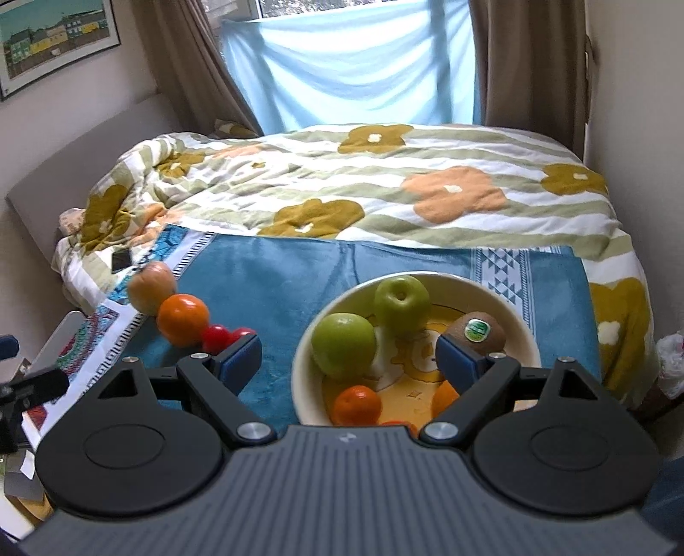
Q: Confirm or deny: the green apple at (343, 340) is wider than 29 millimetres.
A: Yes.
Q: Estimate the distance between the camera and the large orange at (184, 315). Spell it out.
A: Three hundred eight millimetres.
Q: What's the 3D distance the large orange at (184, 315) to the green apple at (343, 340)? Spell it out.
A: One hundred eighty-two millimetres.
